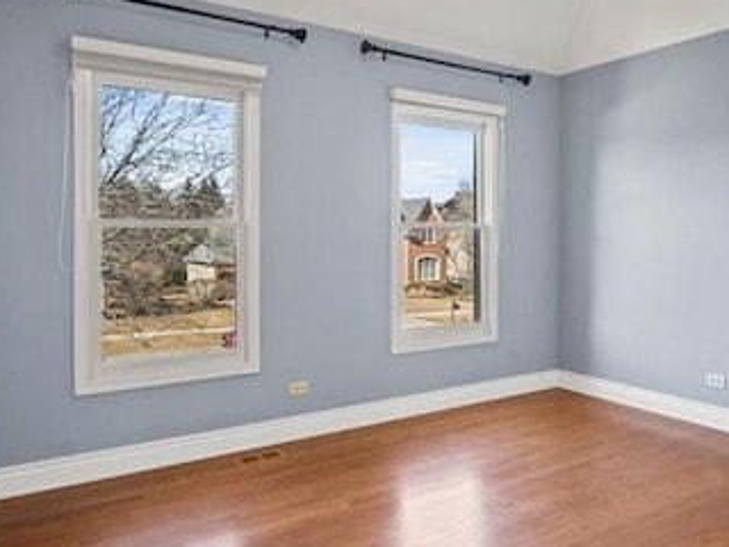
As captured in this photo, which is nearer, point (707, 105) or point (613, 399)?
point (707, 105)

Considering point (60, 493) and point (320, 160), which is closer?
point (60, 493)

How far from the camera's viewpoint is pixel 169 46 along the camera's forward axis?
141 inches

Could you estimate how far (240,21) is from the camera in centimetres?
374

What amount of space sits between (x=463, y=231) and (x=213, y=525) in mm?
2769

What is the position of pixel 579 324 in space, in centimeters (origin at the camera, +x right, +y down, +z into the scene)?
(172, 40, 506)

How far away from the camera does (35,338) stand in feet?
11.0

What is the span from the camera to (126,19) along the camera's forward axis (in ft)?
11.4

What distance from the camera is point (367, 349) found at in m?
4.33

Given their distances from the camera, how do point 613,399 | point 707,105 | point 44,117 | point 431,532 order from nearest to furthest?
point 431,532
point 44,117
point 707,105
point 613,399

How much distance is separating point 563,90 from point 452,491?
11.2ft

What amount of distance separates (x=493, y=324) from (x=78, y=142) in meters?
3.04

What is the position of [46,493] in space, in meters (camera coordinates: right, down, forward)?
(-1.50, 1.05, 3.37)

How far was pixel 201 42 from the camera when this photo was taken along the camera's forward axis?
3673 millimetres

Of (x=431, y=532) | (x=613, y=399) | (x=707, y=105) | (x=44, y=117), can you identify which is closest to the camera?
(x=431, y=532)

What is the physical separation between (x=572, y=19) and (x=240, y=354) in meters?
3.34

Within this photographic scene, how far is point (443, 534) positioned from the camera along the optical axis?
2.76m

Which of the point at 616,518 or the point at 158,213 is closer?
the point at 616,518

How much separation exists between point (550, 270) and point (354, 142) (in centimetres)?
204

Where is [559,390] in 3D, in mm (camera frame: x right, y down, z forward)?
(1565, 926, 5124)

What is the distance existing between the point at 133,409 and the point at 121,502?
52 centimetres

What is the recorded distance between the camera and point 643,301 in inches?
178

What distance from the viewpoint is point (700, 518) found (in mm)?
2821
